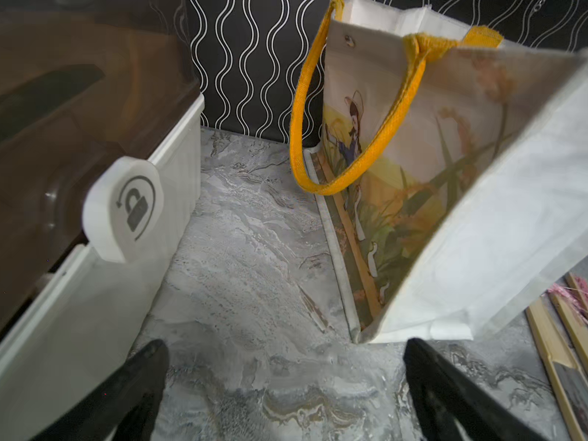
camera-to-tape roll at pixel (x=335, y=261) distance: Tape roll not found.
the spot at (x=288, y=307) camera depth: 262 mm.
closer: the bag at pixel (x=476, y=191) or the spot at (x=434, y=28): The bag at pixel (x=476, y=191).
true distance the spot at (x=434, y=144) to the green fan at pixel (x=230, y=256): Not visible.
